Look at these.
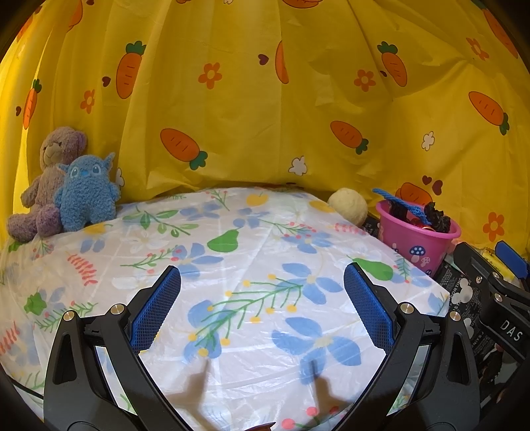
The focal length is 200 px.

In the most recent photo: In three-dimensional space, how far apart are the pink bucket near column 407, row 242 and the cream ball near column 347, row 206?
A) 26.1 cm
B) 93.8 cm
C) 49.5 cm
A
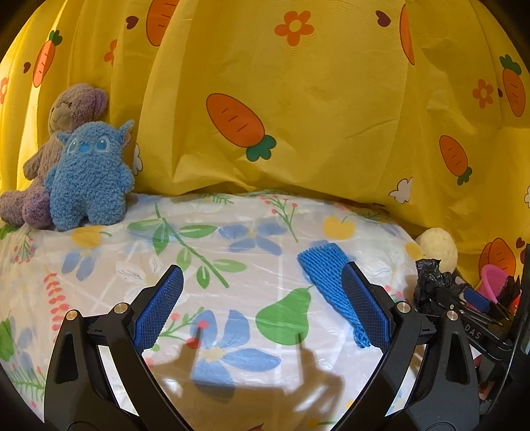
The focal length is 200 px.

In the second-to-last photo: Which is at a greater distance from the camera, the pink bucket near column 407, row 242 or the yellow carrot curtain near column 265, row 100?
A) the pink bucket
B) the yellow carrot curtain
B
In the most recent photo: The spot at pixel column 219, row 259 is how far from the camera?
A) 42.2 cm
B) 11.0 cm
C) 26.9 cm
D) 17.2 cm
C
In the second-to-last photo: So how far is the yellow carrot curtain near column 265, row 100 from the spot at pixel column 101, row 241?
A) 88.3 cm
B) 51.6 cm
B
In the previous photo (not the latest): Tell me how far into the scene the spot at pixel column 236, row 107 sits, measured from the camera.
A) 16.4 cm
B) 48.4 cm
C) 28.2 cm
B
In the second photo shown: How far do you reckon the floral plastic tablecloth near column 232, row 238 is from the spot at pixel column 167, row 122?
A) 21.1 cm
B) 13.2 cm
A
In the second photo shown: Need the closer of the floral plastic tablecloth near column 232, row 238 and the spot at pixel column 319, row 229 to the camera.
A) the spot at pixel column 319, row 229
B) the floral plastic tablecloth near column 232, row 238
B
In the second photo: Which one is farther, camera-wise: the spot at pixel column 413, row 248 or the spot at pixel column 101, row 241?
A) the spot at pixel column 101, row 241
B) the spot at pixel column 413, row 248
B
